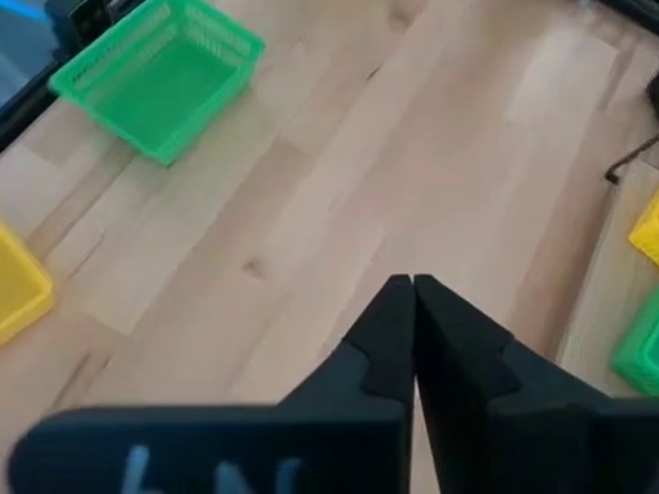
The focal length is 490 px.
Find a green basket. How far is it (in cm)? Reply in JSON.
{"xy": [164, 71], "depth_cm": 49.6}
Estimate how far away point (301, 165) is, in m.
0.491
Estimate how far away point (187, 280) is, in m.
0.431
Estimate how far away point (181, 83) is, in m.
0.495
